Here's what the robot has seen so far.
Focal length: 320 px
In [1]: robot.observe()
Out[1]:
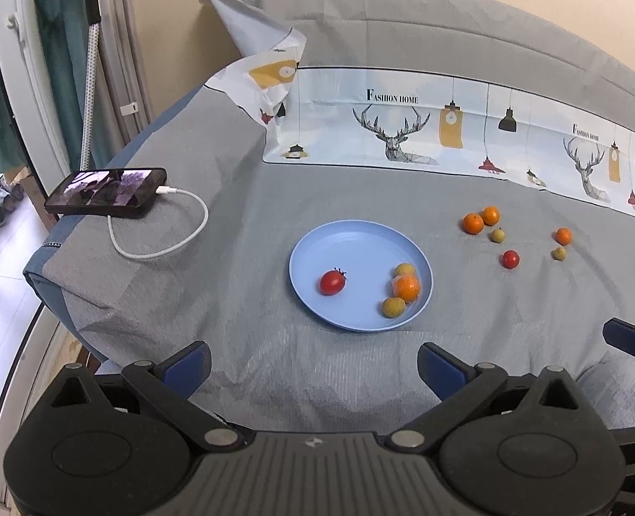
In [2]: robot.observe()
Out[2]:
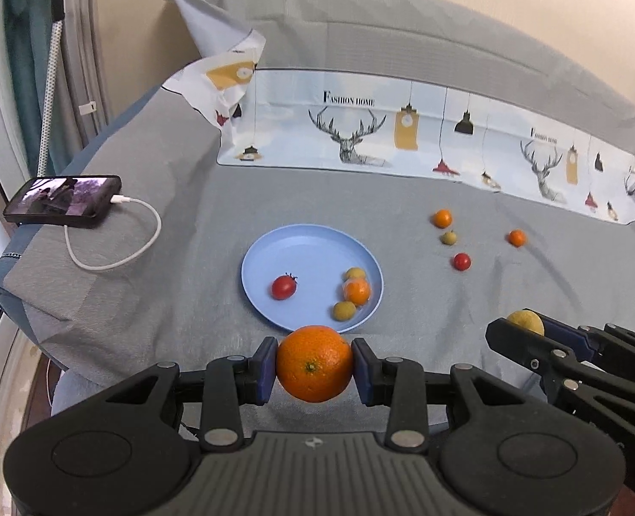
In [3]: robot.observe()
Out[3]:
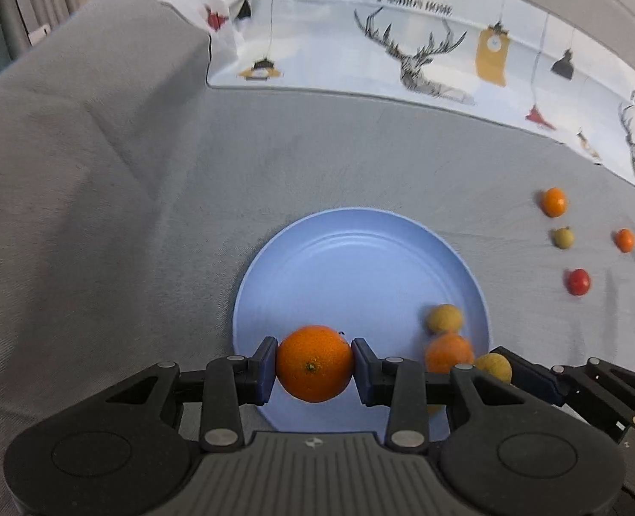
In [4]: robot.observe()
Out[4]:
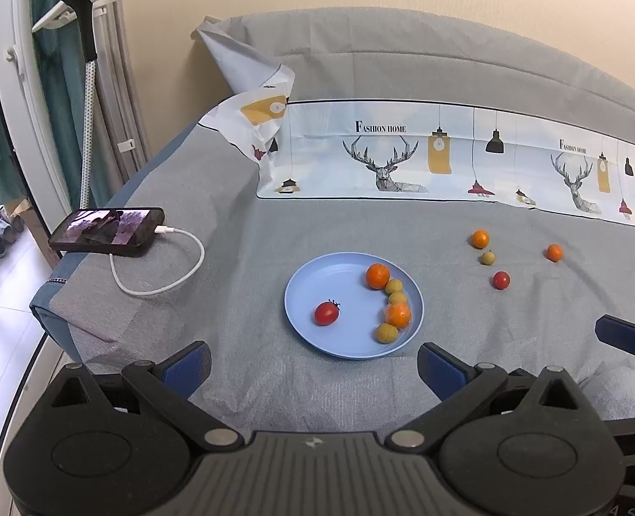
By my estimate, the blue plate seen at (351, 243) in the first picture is 47.6 centimeters from the camera.
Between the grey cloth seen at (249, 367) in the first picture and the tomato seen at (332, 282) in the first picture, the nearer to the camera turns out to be the grey cloth.
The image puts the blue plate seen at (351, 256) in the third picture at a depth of 25.4 centimeters.
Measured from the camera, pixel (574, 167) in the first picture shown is 66.6 centimeters away.
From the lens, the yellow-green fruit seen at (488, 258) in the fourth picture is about 51.4 centimeters away.
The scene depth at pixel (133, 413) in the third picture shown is 6.0 centimeters.
